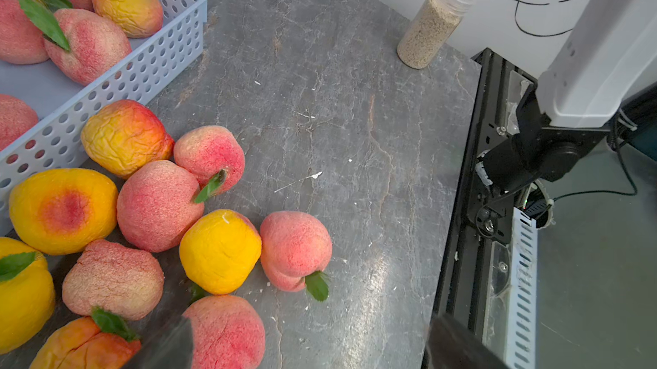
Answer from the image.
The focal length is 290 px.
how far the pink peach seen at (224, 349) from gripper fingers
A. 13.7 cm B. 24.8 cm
A. 13.7 cm
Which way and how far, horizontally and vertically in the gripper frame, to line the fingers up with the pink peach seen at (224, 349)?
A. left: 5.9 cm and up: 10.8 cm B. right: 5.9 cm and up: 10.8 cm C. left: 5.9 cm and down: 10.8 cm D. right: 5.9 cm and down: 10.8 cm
C. left: 5.9 cm and down: 10.8 cm
